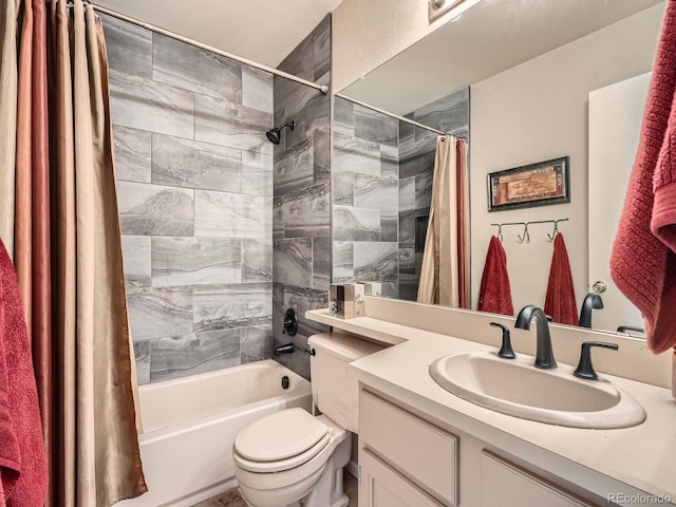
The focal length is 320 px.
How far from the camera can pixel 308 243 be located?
2.02m

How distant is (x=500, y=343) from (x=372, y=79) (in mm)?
1351

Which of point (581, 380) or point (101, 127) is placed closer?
point (581, 380)

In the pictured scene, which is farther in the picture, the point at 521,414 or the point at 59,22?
the point at 59,22

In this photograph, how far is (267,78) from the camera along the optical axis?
2.40 meters

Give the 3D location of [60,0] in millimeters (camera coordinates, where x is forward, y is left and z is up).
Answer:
(1251, 1092, 996)

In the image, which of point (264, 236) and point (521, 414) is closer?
point (521, 414)

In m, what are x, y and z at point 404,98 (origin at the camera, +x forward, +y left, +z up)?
(1.48, -0.31, 0.72)

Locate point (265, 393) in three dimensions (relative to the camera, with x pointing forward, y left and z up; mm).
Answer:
(2172, 495, -957)

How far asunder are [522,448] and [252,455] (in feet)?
3.38

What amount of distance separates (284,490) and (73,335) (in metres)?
0.98

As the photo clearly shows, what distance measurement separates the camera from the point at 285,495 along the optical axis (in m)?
1.24

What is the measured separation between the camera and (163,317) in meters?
2.00

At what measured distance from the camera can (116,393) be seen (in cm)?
129

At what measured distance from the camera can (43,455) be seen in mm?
757

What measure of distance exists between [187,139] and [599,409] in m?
2.36

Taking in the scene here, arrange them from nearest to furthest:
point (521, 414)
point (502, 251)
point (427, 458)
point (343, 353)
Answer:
point (521, 414) → point (427, 458) → point (502, 251) → point (343, 353)

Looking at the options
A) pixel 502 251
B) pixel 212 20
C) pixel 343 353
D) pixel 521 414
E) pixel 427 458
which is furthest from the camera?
pixel 212 20

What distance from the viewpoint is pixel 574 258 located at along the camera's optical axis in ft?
3.09

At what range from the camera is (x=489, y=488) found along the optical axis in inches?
24.8

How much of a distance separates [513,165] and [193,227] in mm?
1863

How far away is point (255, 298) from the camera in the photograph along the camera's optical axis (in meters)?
2.34

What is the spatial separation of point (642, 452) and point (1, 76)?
1.99 meters
